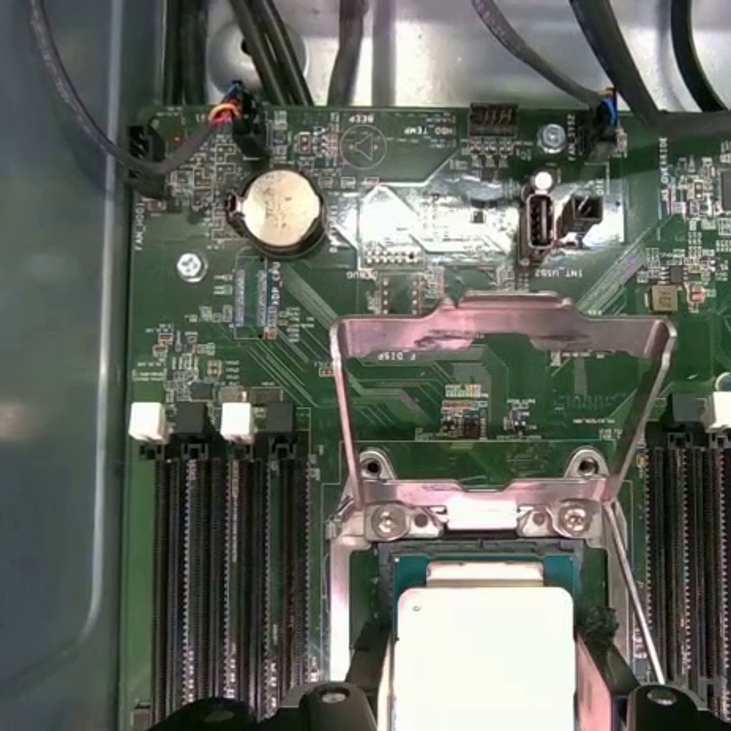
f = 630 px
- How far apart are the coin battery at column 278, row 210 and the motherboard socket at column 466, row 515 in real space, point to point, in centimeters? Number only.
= 9.0
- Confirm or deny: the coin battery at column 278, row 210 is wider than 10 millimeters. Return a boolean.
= true
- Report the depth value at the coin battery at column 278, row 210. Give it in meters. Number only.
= 0.159
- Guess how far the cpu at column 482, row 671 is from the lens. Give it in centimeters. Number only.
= 14.5
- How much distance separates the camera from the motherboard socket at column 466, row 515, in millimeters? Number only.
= 155
